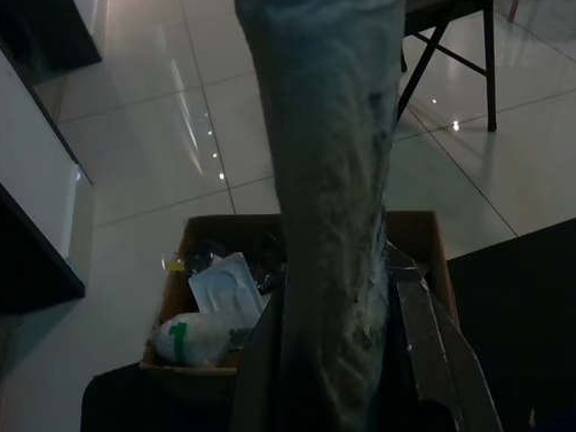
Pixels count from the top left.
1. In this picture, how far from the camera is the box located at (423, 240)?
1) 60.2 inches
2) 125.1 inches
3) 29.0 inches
3)
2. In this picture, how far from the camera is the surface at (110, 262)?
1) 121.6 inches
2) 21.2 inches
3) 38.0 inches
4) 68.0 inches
3)
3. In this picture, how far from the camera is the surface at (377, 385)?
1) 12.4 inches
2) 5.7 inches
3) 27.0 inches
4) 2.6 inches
4)
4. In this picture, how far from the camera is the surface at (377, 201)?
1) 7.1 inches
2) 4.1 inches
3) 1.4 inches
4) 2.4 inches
4)
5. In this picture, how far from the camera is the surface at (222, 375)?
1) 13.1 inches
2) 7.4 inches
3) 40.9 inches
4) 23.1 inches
4)
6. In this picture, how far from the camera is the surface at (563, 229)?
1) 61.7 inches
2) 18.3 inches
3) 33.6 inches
3)
